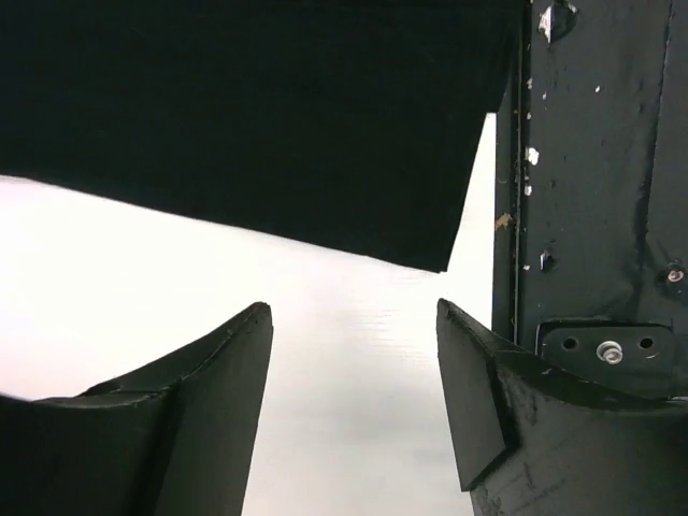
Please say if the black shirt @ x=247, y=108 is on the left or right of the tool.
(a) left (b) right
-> a
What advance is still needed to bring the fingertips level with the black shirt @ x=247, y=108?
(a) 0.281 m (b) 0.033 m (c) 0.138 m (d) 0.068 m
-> c
